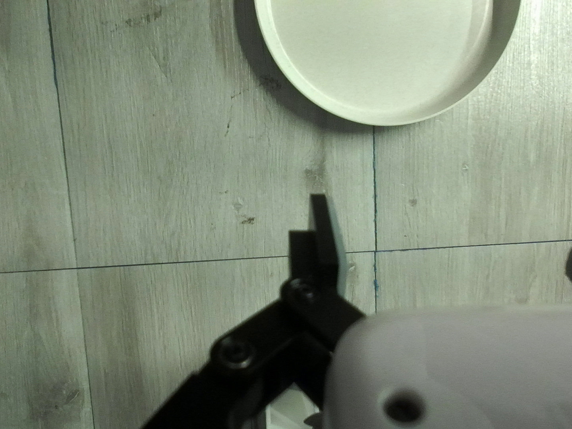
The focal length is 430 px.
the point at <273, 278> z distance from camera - 18in
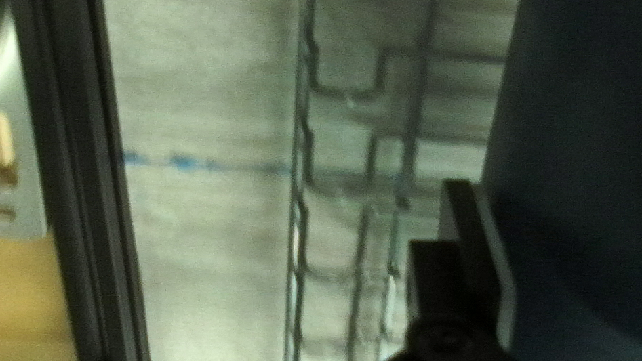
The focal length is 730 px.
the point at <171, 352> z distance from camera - 11in
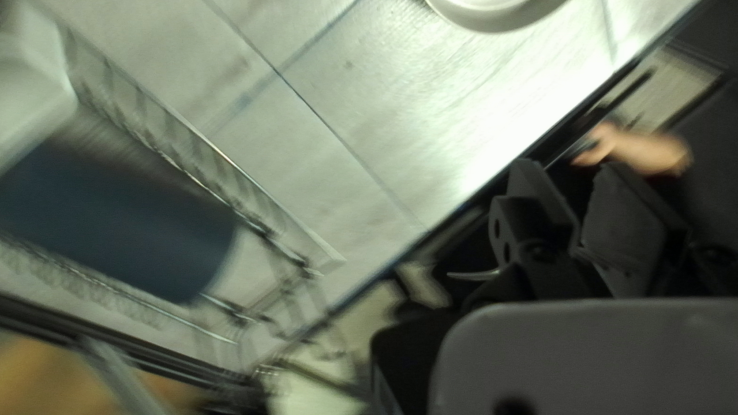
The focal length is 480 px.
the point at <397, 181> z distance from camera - 21in
